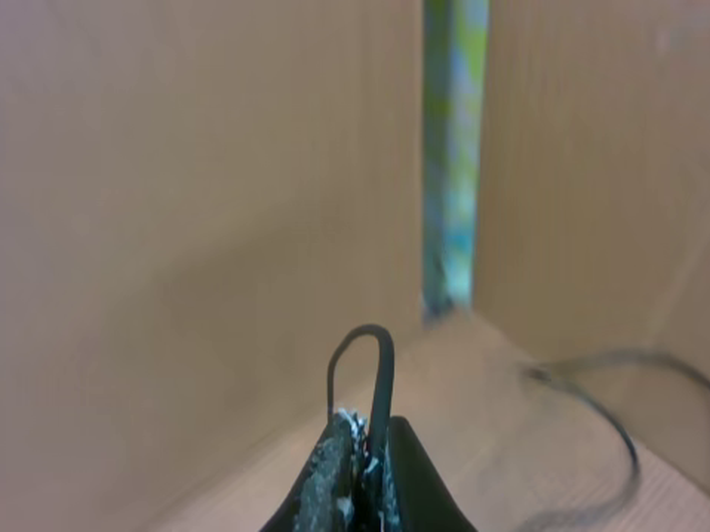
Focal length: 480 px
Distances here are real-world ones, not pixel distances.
Going straight from point (601, 334) to point (679, 34) covers 0.284 m.
The distance from the camera to point (516, 48) is 0.365 m.
In the real scene, point (390, 317) and point (516, 48) are separated by 0.311 m, point to point.
The direct distance between point (445, 369) and point (378, 280) works out to 0.154 m.
